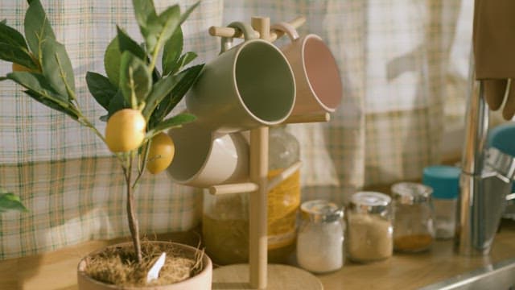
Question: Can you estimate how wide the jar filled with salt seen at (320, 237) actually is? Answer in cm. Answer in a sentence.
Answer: In reality, the jar filled with salt seen at (320, 237) is 5.6 cm wide.

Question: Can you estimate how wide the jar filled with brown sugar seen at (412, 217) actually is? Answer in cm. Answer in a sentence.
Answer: In reality, the jar filled with brown sugar seen at (412, 217) is 4.9 cm wide.

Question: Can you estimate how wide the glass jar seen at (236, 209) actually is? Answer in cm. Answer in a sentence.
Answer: In reality, the glass jar seen at (236, 209) is 12.2 cm wide.

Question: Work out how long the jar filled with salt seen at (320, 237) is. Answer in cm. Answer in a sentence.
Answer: End to end, the jar filled with salt seen at (320, 237) spans about 8.8 cm.

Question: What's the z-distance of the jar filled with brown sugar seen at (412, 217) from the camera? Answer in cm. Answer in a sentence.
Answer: The camera is separated from the jar filled with brown sugar seen at (412, 217) by 139.2 cm.

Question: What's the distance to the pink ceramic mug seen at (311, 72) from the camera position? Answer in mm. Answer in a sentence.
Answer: Measured from the camera, the pink ceramic mug seen at (311, 72) is 1241 mm away.

